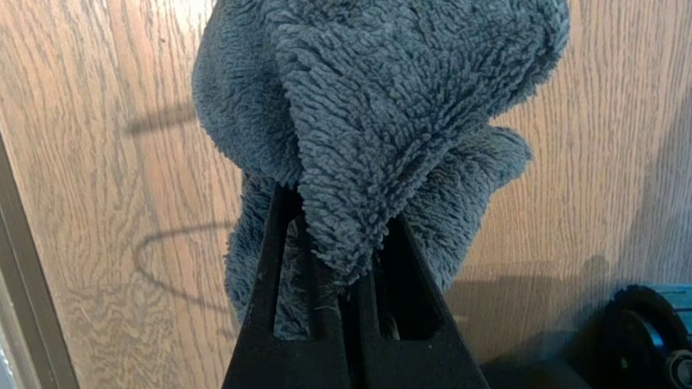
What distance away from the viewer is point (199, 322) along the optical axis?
0.556 metres

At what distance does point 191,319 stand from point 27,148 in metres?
0.230

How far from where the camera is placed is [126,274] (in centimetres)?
52.6

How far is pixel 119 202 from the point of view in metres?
0.494

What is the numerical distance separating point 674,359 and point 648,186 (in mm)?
156

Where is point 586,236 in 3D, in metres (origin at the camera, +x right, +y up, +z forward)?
(0.226, -0.041, 0.553)

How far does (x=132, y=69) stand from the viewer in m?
0.446

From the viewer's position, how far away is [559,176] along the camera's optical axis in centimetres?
52.4

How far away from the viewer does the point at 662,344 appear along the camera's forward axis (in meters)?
0.490

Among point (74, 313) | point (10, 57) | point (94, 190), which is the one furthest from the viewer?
point (74, 313)

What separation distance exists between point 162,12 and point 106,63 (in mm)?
65

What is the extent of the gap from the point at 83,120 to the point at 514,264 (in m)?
0.425

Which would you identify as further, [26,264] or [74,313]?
[74,313]

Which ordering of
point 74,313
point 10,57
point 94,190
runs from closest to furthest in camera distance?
1. point 10,57
2. point 94,190
3. point 74,313

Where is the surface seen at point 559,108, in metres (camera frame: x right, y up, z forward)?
(0.180, 0.073, 0.497)

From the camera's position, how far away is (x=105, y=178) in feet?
1.585

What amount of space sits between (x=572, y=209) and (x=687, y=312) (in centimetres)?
12.1

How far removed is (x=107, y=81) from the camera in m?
0.448

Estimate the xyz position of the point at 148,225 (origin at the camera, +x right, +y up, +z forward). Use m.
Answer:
(-0.189, -0.030, 0.507)

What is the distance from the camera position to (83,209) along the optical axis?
19.44 inches

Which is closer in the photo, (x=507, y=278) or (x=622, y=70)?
(x=622, y=70)

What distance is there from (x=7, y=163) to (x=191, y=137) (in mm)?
169
